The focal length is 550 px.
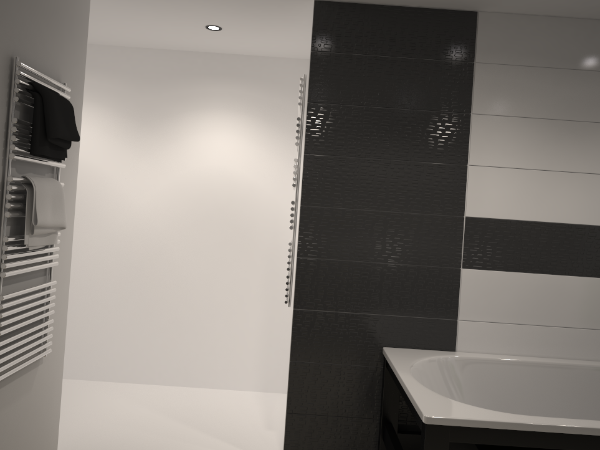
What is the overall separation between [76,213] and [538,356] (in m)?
3.30

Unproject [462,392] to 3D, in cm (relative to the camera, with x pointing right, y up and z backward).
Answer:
(84, -87, -288)

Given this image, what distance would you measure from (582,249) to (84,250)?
3.38 metres

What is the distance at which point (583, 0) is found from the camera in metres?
2.73

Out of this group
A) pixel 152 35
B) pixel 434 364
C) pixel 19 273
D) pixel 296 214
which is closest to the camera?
pixel 19 273

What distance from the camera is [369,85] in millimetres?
2968

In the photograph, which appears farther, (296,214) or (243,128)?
(243,128)

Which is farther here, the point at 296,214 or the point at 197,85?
the point at 197,85

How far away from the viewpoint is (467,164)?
9.78 ft

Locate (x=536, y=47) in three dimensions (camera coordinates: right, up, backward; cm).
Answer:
(128, 97, -296)

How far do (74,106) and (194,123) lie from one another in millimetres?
1448

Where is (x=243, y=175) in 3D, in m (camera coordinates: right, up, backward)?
(-0.43, 0.38, -4.17)

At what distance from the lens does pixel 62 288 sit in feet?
9.20

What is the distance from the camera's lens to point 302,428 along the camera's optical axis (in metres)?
3.01

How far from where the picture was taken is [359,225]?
2987mm

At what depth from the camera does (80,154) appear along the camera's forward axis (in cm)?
417

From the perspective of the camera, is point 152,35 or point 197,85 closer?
point 152,35

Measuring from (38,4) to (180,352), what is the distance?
2.68 meters

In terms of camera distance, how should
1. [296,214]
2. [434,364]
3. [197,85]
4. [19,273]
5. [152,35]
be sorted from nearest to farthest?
[19,273]
[434,364]
[296,214]
[152,35]
[197,85]

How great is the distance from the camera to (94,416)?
353 cm

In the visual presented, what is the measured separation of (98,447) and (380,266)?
186 cm

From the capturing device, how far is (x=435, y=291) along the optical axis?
2996 millimetres

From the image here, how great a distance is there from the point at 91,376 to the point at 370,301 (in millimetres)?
2405
